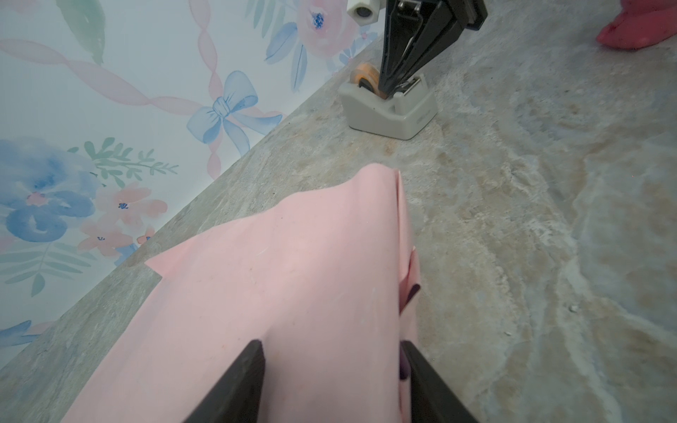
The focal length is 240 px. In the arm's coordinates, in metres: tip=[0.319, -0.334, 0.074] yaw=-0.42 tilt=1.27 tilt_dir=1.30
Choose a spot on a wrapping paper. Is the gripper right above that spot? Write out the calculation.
Wrapping paper: pixel (299, 276)
Going straight down, the gripper lands at: (334, 349)
Error right in the image ≈ -0.010 m
Error up in the image ≈ 0.025 m
Image right, in the arm's axes = (cos(yaw), sin(yaw)) = (cos(-0.42), sin(-0.42)) = (0.913, -0.408)
Image up, in the arm's axes = (-sin(yaw), cos(yaw)) = (0.408, 0.913)
Move = error right × image right + error up × image up = -0.010 × (0.913, -0.408) + 0.025 × (0.408, 0.913) = (0.001, 0.027) m
New position = tip + move = (0.319, -0.334) + (0.001, 0.027) = (0.320, -0.307) m
Length of the move = √(0.001² + 0.027²) = 0.027 m
Lined up (within 0.02 m)? 0.027 ≥ 0.02, so no
